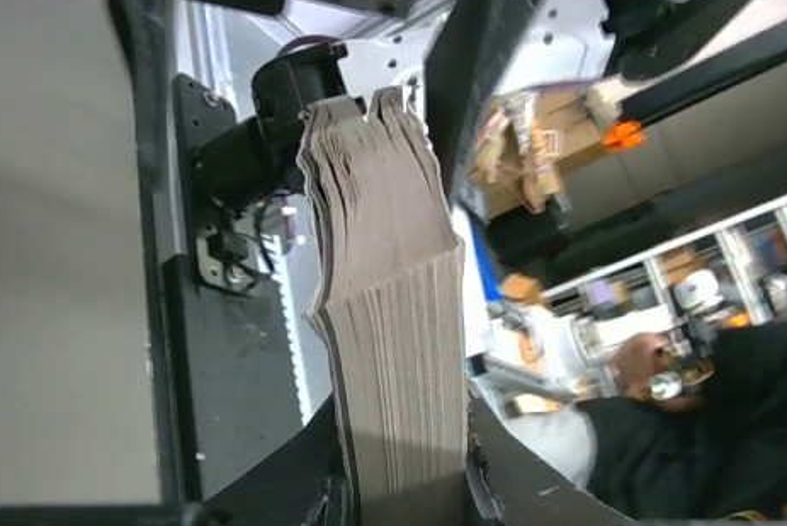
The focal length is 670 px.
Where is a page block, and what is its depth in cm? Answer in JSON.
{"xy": [390, 320], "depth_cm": 9.3}
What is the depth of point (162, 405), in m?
0.434
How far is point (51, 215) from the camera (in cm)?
40.8
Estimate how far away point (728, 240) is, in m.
3.765
